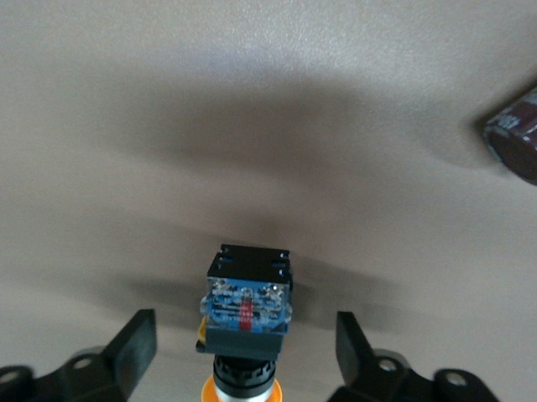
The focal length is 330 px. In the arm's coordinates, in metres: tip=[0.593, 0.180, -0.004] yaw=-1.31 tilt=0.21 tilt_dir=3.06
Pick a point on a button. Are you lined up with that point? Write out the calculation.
Button: at (247, 306)
Where the gripper would land: (249, 320)
Offset right in the image ≈ 0.003 m
Offset up in the image ≈ 0.028 m
Image right, in the arm's axes = (cos(yaw), sin(yaw)) = (cos(-1.31), sin(-1.31)) = (0.258, -0.966)
Image up, in the arm's axes = (-sin(yaw), cos(yaw)) = (0.966, 0.258)
Move = offset right · image right + offset up · image up = 0.003 · (0.258, -0.966) + 0.028 · (0.966, 0.258) = (0.028, 0.004) m
Target = tip + move = (0.593, 0.180) + (0.028, 0.004) = (0.621, 0.184) m
Distance to move = √(0.028² + 0.004²) = 0.028 m
Lined up (within 0.02 m)? 0.028 ≥ 0.02, so no
